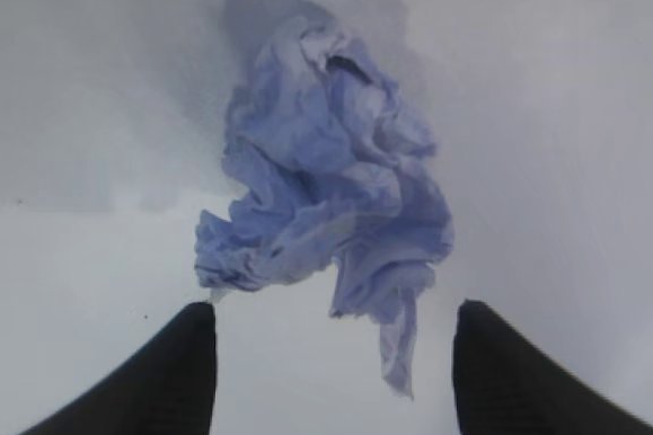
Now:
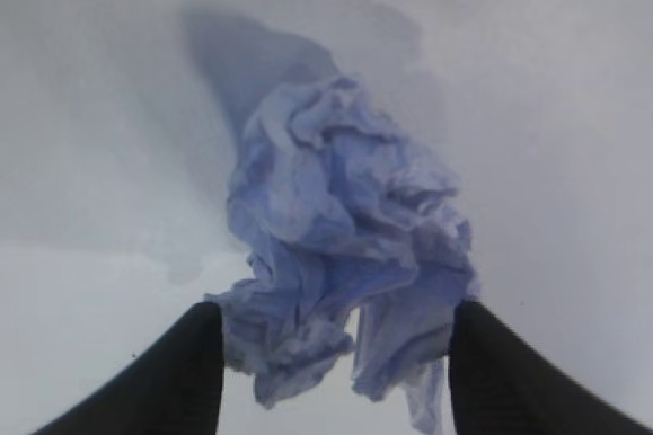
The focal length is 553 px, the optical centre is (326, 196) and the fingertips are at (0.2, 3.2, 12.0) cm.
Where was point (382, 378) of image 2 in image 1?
[356, 302]
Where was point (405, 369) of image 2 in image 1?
[380, 298]
